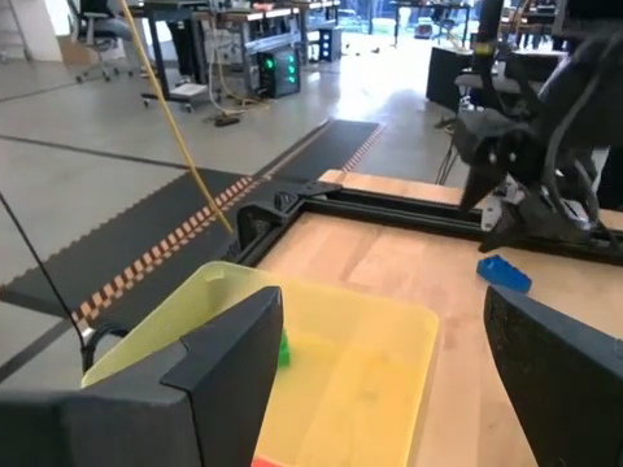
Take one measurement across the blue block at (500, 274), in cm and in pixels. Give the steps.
Physical size: about 6.7 cm
Endpoints: (481, 260), (525, 292)
Size in pixels = sqrt((525 - 481)^2 + (292 - 260)^2) = 54 px
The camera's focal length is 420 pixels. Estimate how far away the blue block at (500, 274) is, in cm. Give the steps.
Distance = focal length * physical size / size in pixels = 420 * 6.7 / 54 = 52.1 cm
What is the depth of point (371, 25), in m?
5.604
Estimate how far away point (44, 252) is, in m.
2.064
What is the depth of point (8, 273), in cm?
191.1
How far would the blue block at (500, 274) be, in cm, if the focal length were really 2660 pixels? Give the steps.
Distance = focal length * physical size / size in pixels = 2660 * 6.7 / 54 = 330.0 cm
